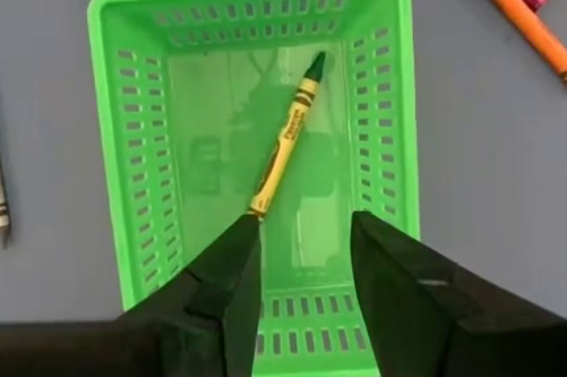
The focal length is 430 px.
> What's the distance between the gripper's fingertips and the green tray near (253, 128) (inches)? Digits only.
4.2
